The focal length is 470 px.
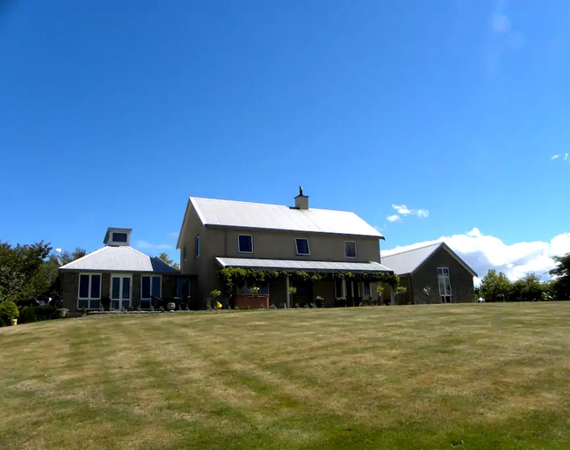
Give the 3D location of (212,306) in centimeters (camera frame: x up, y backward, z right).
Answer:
(-527, -3080, -473)

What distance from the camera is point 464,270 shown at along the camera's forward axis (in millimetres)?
41781

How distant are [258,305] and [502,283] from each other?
27.8 meters

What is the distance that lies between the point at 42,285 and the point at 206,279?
1371 centimetres

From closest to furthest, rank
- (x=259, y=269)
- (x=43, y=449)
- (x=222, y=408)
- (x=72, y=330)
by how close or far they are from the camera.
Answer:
(x=43, y=449), (x=222, y=408), (x=72, y=330), (x=259, y=269)

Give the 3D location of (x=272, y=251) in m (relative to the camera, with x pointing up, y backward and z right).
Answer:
(-1.95, -34.53, -0.89)

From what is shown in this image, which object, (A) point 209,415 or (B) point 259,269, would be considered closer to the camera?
(A) point 209,415

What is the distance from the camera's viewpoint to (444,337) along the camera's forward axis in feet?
36.2

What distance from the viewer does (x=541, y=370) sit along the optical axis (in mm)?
7914

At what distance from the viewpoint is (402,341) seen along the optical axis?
1098 centimetres

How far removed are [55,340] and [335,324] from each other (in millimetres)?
8981

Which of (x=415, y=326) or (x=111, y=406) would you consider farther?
(x=415, y=326)

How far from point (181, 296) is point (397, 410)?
27.9m

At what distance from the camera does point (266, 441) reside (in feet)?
19.5

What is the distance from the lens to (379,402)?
7.02 meters

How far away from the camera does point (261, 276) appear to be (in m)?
30.7

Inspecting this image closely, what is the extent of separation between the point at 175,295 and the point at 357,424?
27411mm

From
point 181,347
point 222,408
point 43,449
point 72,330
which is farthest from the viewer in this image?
point 72,330

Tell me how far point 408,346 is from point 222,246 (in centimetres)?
2352

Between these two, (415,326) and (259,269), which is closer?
(415,326)

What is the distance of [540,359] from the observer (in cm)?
861

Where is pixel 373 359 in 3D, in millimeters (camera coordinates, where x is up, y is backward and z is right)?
(-2653, -9406, 1757)

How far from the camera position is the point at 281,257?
34625 mm
